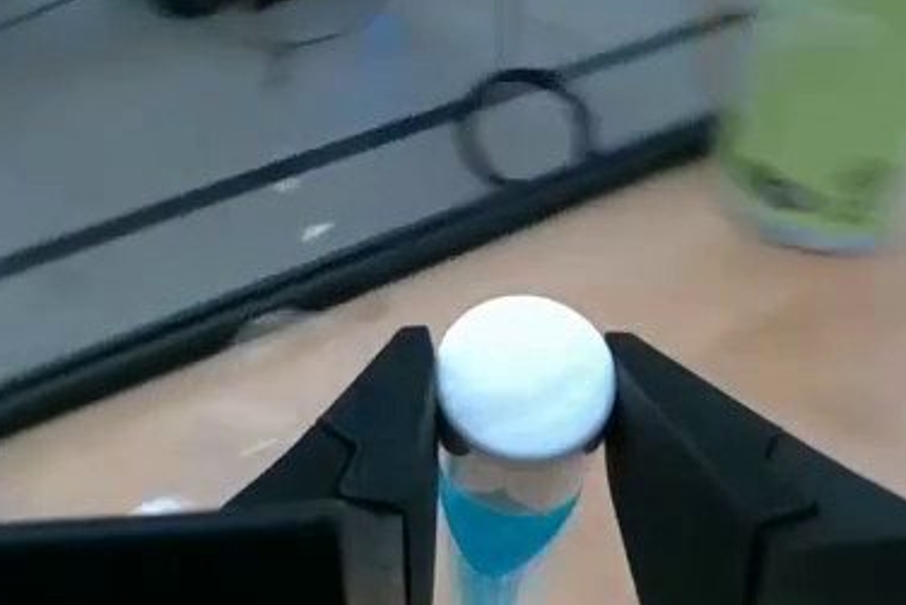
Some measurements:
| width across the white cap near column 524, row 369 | 21 mm |
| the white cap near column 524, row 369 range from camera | 94 mm |
